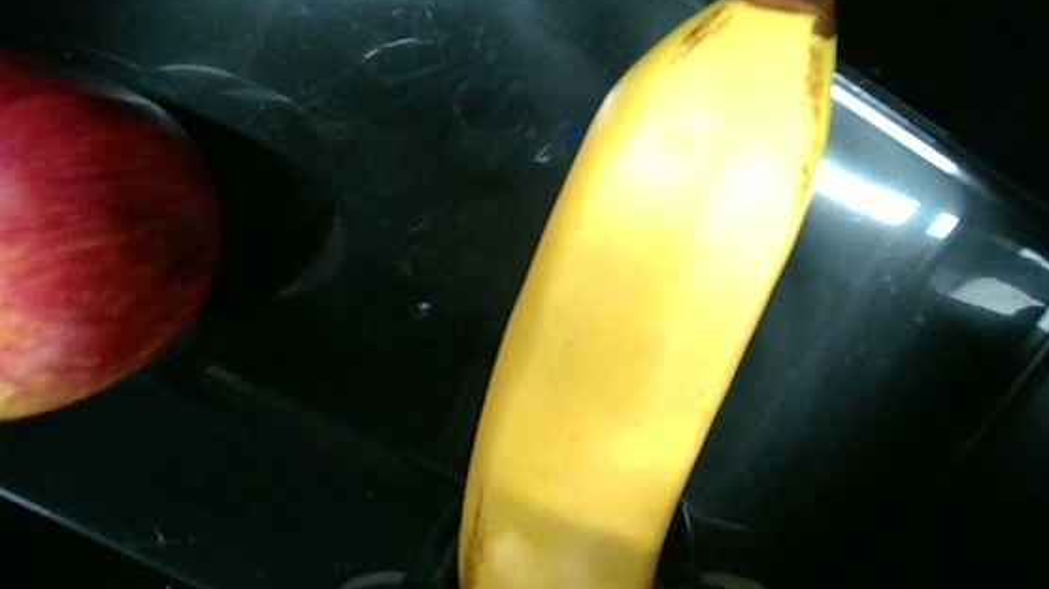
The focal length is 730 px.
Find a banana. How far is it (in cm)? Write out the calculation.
Pixel: (640, 367)
Endpoints: (513, 312), (729, 385)
Apparent size = √((729 - 513)² + (385 - 312)²) = 228 px
Actual size ≈ 3.7 cm
Distance from the camera = focal length · actual size / apparent size = 730 · 3.7 / 228 = 11.8 cm
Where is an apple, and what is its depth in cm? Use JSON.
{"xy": [87, 272], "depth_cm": 12.9}
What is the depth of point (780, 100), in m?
0.105
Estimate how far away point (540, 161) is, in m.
0.185
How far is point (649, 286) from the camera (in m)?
0.110
